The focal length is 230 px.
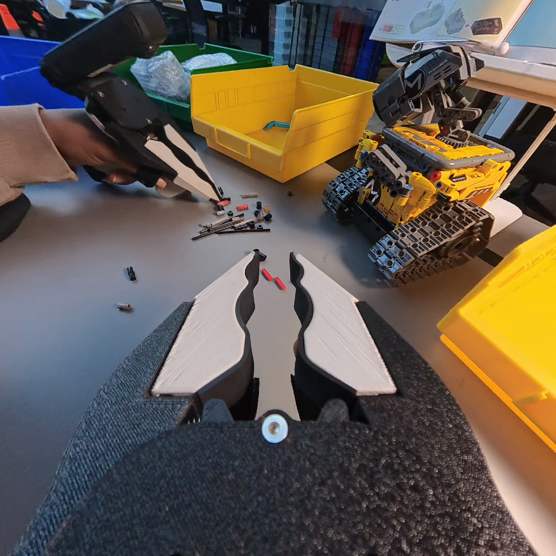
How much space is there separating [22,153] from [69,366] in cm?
24.4

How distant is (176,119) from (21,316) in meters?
0.451

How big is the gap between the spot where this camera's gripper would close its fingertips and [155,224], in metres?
0.205

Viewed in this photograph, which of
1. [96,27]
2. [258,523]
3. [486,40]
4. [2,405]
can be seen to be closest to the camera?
[258,523]

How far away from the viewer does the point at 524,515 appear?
13.9cm

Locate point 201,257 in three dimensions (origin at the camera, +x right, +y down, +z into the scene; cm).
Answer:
(-8.4, -2.2, 25.5)

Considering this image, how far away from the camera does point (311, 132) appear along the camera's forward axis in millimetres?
342

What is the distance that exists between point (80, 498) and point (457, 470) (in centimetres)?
7.5

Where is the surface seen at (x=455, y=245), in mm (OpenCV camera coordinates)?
(193, -35, 255)

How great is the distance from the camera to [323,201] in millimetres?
317

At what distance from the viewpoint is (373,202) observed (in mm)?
269

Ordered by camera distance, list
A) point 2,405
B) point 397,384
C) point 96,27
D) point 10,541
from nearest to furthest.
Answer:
point 397,384 → point 10,541 → point 2,405 → point 96,27

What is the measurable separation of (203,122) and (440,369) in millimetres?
462

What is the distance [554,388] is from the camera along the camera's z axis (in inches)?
5.37

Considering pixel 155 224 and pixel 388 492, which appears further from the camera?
pixel 155 224

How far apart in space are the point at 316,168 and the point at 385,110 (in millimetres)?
209

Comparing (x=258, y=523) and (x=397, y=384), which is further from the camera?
(x=397, y=384)

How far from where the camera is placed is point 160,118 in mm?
277

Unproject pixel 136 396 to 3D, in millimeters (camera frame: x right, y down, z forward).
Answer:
(-37, 31, 62)

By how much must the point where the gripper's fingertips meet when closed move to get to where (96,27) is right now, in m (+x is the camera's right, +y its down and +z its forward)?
(-0.146, -0.188, 0.036)

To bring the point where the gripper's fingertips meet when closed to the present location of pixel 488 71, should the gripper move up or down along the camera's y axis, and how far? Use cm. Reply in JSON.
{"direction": "up", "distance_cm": 20.9}

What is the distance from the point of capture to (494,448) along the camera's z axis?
0.160m

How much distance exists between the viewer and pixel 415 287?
25.2 cm

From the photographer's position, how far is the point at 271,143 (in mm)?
470

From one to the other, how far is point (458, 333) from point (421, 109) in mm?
201

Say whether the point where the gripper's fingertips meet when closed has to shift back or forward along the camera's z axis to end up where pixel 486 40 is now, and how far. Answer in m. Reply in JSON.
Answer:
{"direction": "forward", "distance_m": 0.097}
